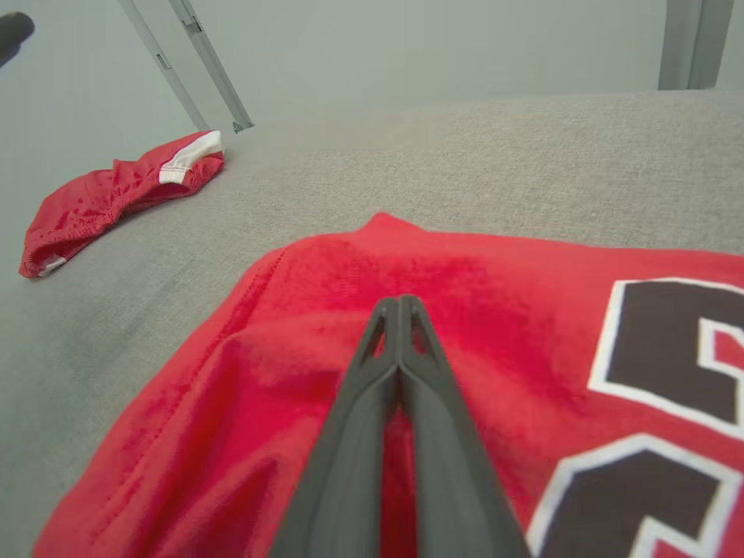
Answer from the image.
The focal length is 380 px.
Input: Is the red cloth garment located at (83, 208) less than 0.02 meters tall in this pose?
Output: no
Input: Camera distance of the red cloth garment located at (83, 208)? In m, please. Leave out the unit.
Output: 0.407
